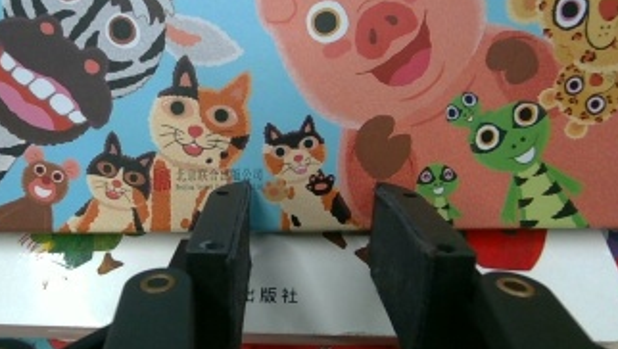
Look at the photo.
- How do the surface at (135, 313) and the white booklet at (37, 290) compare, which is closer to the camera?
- the surface at (135, 313)
